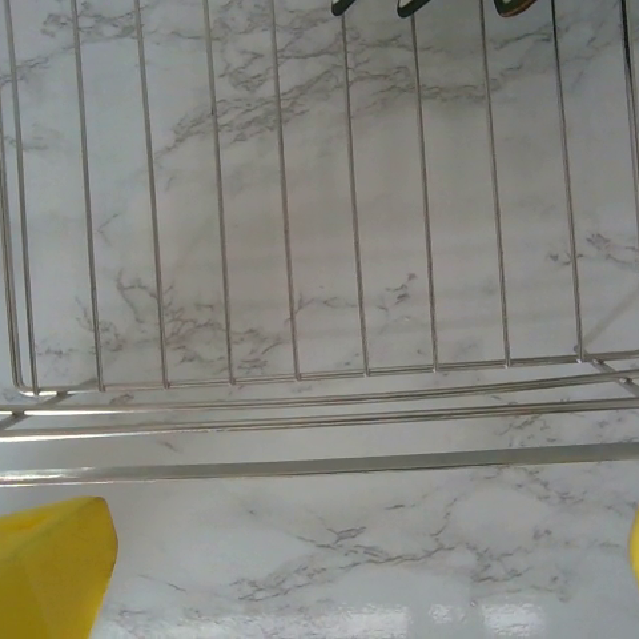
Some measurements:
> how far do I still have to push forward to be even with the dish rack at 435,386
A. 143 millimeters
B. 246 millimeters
A. 143 millimeters
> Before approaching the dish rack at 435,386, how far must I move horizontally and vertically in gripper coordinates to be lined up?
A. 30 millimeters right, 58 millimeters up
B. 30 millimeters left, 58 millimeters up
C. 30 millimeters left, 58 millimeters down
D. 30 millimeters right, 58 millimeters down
D. 30 millimeters right, 58 millimeters down
